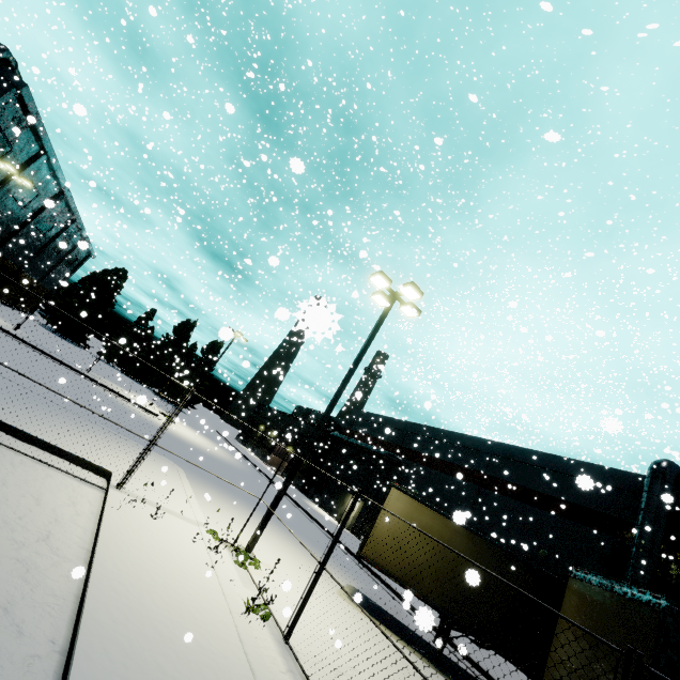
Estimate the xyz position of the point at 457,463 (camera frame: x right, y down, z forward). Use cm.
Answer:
(908, 959, 2648)

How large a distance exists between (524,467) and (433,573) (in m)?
14.4

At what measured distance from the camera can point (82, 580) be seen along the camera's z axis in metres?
4.99

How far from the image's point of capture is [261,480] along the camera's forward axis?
96.0 feet

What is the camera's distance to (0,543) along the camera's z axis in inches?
187

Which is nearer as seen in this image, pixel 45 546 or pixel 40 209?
pixel 45 546

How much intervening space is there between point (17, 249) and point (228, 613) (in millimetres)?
58366

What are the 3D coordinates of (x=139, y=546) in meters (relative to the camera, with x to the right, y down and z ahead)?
(-3.80, 3.92, 6.49)

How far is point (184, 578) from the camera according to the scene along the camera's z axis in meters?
6.33

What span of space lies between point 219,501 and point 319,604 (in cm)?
638

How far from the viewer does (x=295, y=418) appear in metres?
51.0

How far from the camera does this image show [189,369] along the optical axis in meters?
55.3

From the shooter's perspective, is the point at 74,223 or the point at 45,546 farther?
the point at 74,223

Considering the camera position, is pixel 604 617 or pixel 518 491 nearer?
pixel 604 617

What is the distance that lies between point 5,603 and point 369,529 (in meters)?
10.6

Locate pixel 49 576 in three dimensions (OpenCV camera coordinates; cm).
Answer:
(-397, 324, 469)

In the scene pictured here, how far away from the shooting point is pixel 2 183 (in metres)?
26.2

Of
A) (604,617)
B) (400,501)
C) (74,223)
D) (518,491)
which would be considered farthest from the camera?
(74,223)

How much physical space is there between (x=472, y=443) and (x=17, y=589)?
87.6 feet

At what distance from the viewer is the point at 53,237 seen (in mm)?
50782

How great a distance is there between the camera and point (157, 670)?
4.02 m

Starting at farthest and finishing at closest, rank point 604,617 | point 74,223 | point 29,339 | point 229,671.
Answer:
point 74,223 → point 29,339 → point 604,617 → point 229,671

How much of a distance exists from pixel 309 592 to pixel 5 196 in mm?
48607
